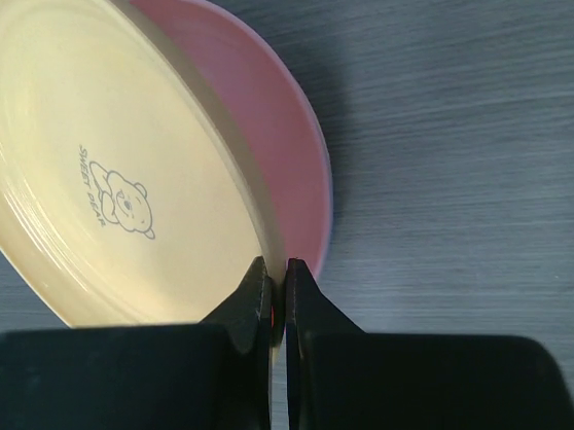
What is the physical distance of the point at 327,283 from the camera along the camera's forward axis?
9.82 inches

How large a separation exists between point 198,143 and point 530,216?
0.174 m

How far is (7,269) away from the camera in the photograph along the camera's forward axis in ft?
1.073

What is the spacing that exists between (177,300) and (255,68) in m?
0.117

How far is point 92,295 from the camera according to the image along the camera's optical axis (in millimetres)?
222

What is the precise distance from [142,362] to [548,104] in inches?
8.86

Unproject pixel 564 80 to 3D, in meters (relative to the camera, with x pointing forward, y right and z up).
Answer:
(0.192, 0.134, 0.065)

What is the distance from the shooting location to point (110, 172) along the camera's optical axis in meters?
0.179

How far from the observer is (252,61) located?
0.627 feet

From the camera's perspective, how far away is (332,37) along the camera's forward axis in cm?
21.9

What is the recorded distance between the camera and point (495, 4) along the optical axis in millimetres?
194

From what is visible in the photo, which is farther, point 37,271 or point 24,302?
point 24,302

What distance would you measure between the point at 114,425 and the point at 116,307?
206 mm

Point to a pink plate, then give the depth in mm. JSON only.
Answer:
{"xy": [267, 136], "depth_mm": 203}

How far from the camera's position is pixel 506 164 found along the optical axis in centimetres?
20.6

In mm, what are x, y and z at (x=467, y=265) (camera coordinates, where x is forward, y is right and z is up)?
(223, 101, -28)

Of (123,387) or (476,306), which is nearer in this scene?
(123,387)

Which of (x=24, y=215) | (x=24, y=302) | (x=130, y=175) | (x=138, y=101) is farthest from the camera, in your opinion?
(x=24, y=302)
